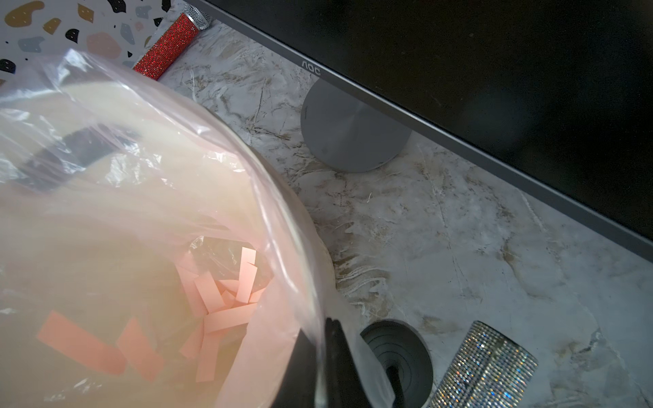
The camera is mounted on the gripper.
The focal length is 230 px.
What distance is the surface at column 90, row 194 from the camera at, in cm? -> The surface at column 90, row 194 appears at a camera distance of 16.5 cm.
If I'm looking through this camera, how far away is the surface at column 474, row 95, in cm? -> From the lens, the surface at column 474, row 95 is about 14.7 cm away.
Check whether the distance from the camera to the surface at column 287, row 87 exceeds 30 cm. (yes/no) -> yes
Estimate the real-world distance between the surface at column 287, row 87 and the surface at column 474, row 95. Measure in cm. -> As the crow flies, the surface at column 287, row 87 to the surface at column 474, row 95 is 37.5 cm.
